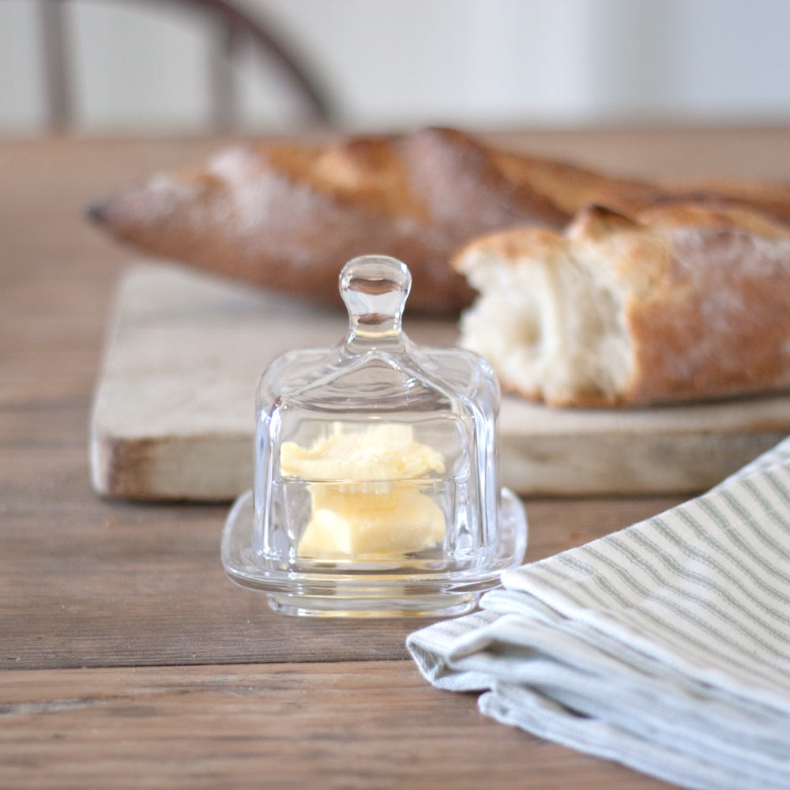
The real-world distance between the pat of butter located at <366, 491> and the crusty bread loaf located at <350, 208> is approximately 0.298 m.
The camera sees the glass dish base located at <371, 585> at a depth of 0.516 m.
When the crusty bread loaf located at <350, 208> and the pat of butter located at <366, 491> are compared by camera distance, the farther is the crusty bread loaf.
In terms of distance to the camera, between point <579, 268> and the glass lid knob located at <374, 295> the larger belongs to point <579, 268>.
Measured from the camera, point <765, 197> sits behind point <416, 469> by 0.272 m.
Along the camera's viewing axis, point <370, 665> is 0.504 m out.
